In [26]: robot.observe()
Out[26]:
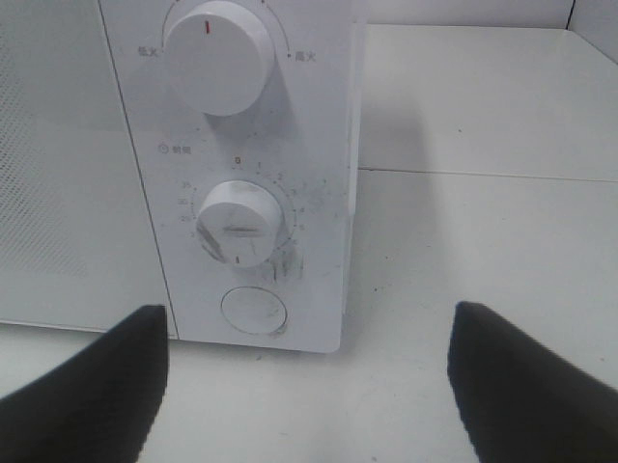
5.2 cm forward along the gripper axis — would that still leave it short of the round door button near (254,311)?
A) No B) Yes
B
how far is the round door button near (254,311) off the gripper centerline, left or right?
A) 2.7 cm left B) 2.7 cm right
A
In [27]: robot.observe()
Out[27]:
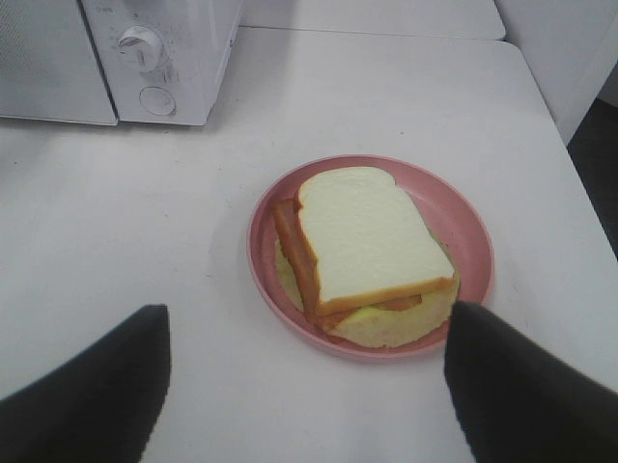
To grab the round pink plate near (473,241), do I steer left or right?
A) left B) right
B
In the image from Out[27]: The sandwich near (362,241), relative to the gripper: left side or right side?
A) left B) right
B
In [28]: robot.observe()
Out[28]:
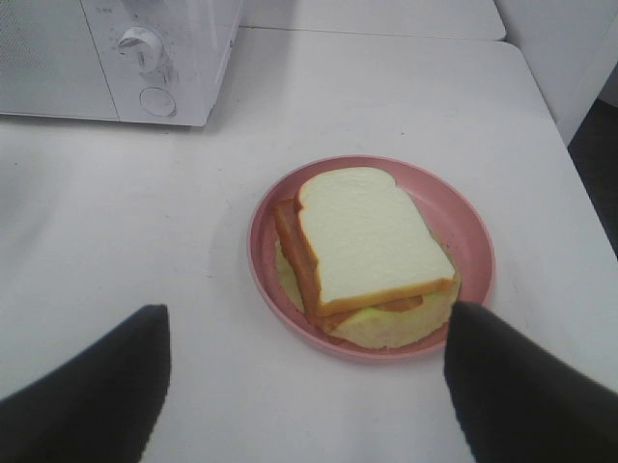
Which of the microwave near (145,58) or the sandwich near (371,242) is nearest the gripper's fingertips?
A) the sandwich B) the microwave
A
